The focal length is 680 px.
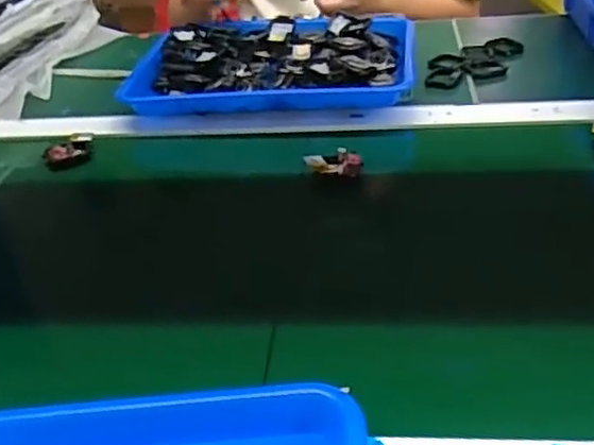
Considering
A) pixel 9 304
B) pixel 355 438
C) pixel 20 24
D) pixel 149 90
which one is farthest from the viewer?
pixel 9 304

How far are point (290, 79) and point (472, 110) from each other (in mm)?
198

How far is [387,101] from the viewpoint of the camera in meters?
0.725

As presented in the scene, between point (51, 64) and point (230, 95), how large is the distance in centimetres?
30.7

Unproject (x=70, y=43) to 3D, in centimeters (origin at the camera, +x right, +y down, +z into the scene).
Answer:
(-30.9, -24.6, 94.1)

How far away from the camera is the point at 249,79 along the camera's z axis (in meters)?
0.759

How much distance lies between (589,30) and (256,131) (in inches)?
16.75

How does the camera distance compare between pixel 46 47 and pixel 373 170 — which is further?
pixel 46 47

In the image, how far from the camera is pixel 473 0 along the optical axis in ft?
3.577

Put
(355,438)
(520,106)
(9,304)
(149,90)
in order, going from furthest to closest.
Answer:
(9,304)
(149,90)
(520,106)
(355,438)

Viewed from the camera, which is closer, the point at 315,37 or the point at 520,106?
the point at 520,106

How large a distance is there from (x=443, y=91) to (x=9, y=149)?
1.810 ft

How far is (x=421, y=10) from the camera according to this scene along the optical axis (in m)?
1.032

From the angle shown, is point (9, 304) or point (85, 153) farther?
point (9, 304)

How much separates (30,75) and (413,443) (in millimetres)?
688

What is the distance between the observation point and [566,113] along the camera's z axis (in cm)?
70.7

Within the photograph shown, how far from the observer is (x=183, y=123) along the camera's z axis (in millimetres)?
747

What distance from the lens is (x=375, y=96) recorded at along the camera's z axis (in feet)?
2.362

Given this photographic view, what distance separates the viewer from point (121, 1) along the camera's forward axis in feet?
7.806

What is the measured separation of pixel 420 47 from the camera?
2.868ft

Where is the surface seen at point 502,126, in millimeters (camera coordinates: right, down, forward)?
(211, -98, 696)

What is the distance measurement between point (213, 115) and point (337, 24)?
226 mm

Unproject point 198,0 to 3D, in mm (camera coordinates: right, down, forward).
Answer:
(-125, -281, 866)
